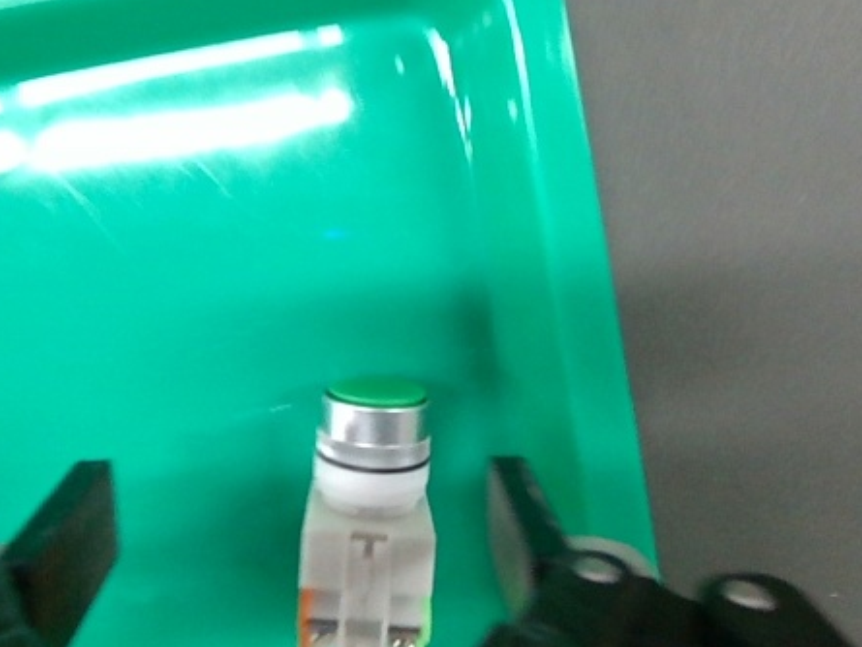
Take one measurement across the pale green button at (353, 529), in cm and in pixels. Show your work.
Real size ≈ 3.1 cm
Edges: (302, 528), (435, 533)
Size in the image = √((435 − 302)² + (533 − 528)²) = 133 px
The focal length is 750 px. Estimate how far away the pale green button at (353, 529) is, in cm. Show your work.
Distance = focal length × real size / size in the image = 750 × 3.1 / 133 = 17.5 cm
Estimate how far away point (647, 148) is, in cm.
20.1
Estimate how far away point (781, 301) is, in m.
0.202
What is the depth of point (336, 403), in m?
0.183
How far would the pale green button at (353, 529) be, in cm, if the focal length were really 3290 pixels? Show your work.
Distance = focal length × real size / size in the image = 3290 × 3.1 / 133 = 76.7 cm
